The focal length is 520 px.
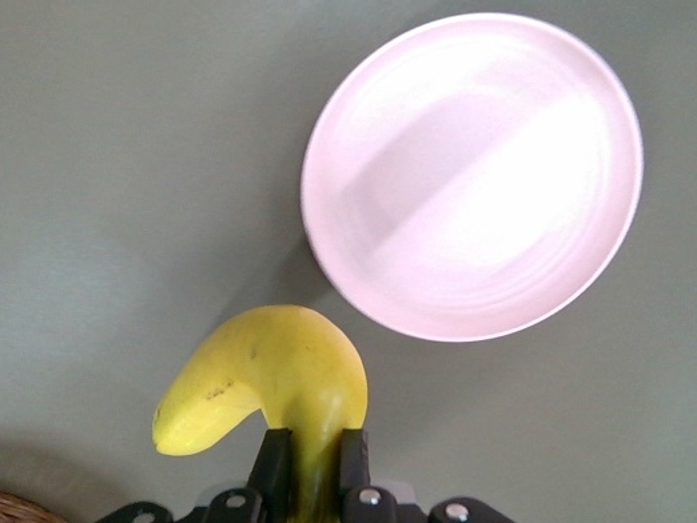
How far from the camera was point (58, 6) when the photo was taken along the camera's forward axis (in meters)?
0.289

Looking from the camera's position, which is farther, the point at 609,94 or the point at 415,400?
the point at 415,400

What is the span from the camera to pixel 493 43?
27.8cm

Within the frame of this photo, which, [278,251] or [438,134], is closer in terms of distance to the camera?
[438,134]

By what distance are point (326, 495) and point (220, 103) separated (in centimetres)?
24.1

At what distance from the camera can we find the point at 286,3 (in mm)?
287

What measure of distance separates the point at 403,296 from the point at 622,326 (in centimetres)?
16.4

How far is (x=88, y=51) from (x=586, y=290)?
0.350 meters

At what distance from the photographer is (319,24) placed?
291 mm

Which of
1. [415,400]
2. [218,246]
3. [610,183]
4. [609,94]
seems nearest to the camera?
[609,94]

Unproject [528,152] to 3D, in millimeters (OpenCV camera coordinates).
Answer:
(108, -65, 311)

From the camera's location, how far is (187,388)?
21.4 centimetres

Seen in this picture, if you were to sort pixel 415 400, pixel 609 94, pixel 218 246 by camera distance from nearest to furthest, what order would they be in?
pixel 609 94 → pixel 218 246 → pixel 415 400

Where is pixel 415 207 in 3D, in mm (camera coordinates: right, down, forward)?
(42, -34, 325)

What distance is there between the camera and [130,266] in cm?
35.3

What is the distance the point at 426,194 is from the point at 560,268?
10.1 cm

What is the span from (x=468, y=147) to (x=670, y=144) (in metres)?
0.127

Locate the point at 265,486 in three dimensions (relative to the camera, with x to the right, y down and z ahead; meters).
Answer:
(-0.020, 0.055, 0.125)

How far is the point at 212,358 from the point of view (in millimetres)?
197

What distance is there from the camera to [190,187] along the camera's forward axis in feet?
1.083

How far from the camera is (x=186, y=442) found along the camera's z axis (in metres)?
0.231

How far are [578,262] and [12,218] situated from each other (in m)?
0.370

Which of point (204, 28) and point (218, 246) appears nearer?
point (204, 28)
